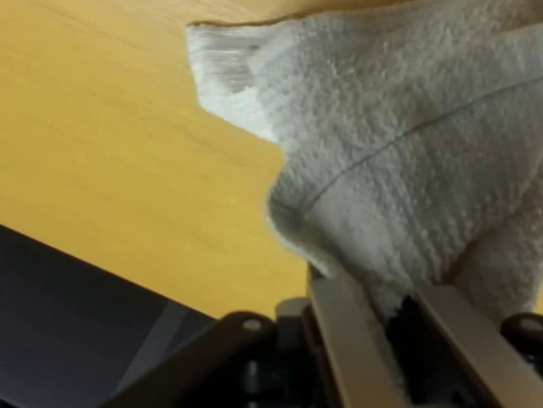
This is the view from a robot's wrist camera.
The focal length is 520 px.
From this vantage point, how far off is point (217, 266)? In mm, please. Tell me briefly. I'd say 526 mm.
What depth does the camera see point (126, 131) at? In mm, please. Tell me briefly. Its depth is about 428 mm.
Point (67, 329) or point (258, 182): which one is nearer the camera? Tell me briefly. point (258, 182)
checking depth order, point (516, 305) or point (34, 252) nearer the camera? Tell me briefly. point (516, 305)
